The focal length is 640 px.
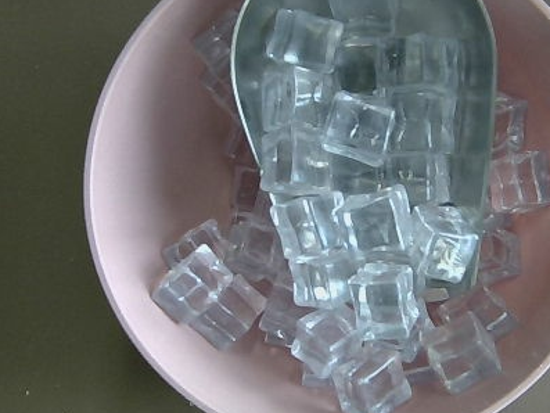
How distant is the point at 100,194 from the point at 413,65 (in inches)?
5.16

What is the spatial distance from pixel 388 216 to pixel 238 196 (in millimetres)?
102

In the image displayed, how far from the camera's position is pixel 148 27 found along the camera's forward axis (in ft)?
0.824

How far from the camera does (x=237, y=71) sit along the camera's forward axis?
252mm

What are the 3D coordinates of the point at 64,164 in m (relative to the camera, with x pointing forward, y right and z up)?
(0.357, -0.113, 0.023)

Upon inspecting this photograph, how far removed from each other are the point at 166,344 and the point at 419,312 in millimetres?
101

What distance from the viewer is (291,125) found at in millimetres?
254

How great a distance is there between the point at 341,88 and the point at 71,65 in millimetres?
172

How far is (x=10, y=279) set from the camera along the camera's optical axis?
1.171 feet

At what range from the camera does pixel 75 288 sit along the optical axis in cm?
35.2

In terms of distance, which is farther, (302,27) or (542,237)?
(542,237)

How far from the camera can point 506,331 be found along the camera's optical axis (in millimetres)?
258

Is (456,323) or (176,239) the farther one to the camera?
(176,239)

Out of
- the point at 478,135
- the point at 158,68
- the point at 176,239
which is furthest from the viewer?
the point at 176,239

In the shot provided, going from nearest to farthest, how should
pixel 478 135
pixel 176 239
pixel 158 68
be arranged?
1. pixel 478 135
2. pixel 158 68
3. pixel 176 239

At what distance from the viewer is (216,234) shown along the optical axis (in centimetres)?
29.9

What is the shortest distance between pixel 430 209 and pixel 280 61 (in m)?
0.082

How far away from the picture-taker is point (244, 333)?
0.296 metres

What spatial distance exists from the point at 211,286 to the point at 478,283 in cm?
11.4

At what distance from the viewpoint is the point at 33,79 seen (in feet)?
1.184

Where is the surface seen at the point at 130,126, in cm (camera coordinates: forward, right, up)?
(26.9, -5.8, 3.2)

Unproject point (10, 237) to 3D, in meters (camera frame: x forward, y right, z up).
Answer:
(0.358, -0.142, -0.017)
